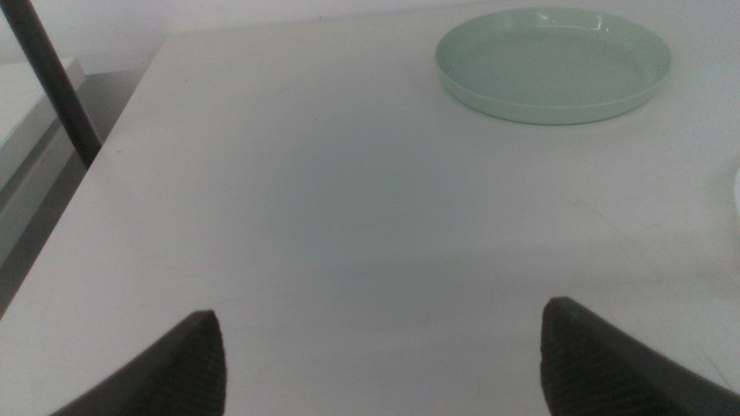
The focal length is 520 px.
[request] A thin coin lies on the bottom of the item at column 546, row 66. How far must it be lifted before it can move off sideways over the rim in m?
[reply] 0.015
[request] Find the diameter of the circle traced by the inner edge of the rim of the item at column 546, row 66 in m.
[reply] 0.176
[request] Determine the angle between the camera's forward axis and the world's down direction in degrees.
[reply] 51
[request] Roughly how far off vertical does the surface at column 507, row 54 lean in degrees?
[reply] 89
